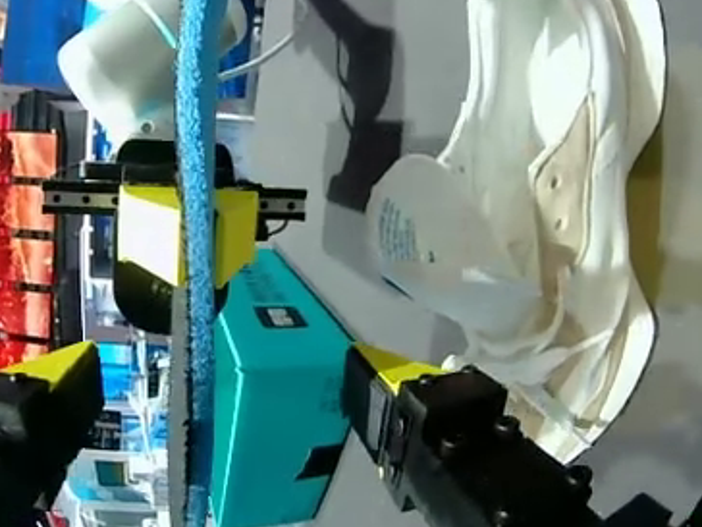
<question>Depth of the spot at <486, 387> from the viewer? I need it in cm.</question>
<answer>8.1cm</answer>
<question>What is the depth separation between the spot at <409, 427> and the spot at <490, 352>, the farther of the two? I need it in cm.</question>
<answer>8.5cm</answer>
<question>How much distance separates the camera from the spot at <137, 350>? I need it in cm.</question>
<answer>563.5cm</answer>
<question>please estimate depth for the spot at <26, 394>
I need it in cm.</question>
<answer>5.6cm</answer>
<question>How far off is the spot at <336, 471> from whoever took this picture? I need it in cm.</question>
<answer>48.0cm</answer>
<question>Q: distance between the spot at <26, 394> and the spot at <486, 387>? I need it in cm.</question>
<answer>9.1cm</answer>
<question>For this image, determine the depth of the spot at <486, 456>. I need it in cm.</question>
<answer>6.9cm</answer>
